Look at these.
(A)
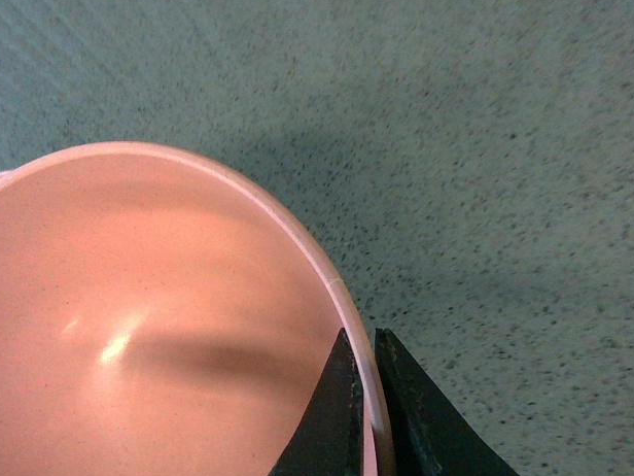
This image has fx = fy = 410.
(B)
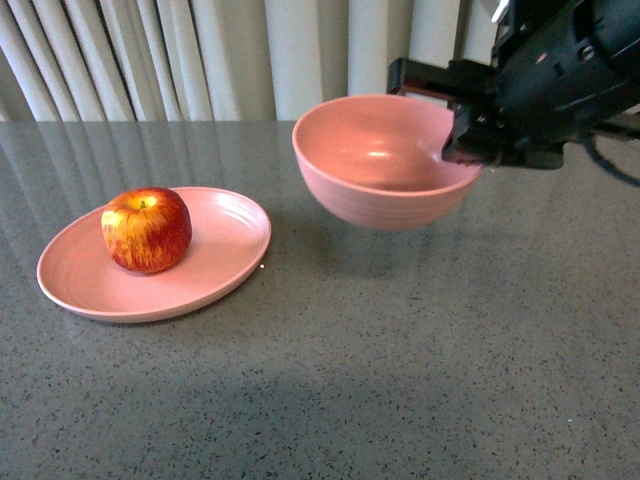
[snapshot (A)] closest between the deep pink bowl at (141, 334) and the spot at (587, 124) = the deep pink bowl at (141, 334)
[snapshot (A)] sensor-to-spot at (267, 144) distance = 10 inches
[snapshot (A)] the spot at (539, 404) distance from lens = 7 inches
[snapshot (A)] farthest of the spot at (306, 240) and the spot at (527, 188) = the spot at (527, 188)
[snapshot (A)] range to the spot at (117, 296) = 6 inches
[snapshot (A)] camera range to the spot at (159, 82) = 12 inches
